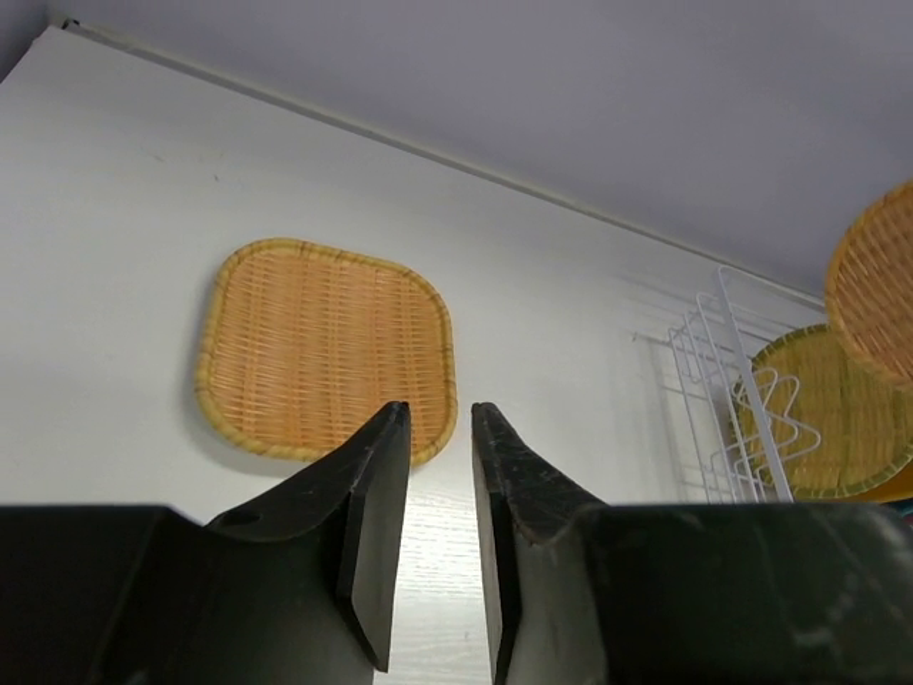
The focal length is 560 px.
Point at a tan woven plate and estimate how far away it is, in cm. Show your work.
Pixel: (321, 334)
Edges: (204, 332), (454, 382)
Span in pixels = √((454 - 204)² + (382 - 332)²) = 255 px
Physical span ≈ 19.3 cm
Distance from the camera = focal length · physical span / span in pixels = 560 · 19.3 / 255 = 42.4 cm
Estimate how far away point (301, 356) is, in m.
0.412
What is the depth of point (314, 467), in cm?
9.7
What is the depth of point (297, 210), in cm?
52.4
